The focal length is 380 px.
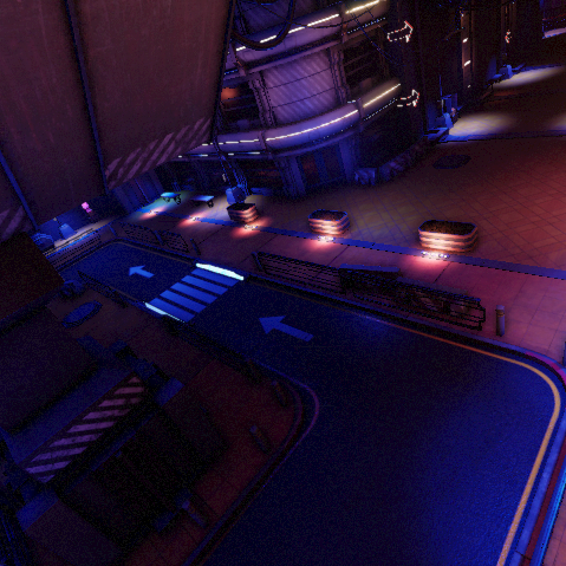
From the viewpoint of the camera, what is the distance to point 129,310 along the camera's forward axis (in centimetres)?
1968

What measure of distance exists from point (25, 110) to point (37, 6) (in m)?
1.38

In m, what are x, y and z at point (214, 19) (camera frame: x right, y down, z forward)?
(-1.16, -4.56, 6.68)

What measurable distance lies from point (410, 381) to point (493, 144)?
18635 millimetres

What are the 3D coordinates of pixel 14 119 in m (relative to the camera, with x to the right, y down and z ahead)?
(-3.67, -2.24, 5.48)

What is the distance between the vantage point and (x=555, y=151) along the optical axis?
19.3 metres

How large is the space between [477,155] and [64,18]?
894 inches

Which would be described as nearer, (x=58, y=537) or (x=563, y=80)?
(x=58, y=537)

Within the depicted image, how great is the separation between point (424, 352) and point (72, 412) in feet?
31.5

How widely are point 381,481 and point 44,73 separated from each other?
10.1 m

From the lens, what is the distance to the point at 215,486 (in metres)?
10.1

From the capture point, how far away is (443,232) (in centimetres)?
1505

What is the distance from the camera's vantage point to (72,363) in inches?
339

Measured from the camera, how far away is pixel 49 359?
8.27 m

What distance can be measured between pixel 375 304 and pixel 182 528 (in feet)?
30.0

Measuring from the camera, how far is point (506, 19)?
103 ft

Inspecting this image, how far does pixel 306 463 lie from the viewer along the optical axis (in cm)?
996

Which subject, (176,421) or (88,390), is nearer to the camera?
(88,390)

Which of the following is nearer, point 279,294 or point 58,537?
point 58,537

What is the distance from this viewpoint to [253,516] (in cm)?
930

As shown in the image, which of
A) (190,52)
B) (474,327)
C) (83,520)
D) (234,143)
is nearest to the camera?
(190,52)

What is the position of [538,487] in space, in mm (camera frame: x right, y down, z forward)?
(5380, 4301, 7577)

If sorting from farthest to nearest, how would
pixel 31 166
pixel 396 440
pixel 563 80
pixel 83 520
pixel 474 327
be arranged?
pixel 563 80, pixel 474 327, pixel 396 440, pixel 83 520, pixel 31 166
